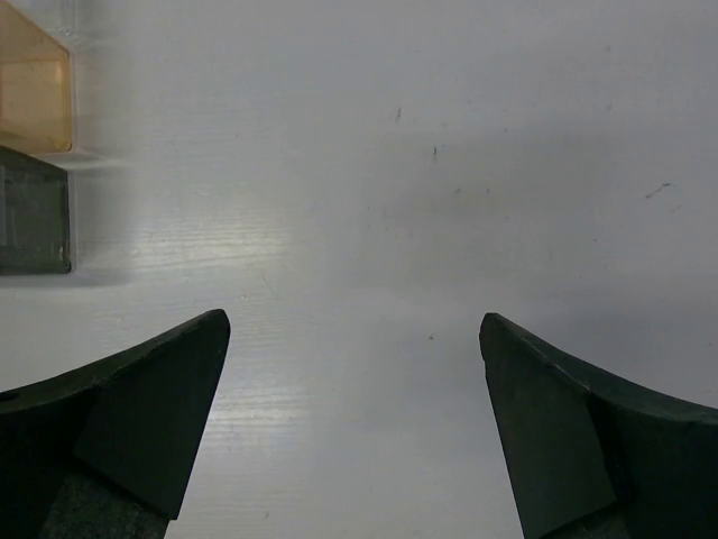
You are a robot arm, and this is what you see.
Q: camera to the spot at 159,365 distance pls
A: around 0.104 meters
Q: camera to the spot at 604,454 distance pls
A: around 0.069 meters
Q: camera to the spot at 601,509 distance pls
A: around 0.071 meters
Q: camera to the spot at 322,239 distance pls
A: around 0.296 meters
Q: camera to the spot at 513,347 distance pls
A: around 0.114 meters
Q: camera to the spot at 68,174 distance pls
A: around 0.299 meters
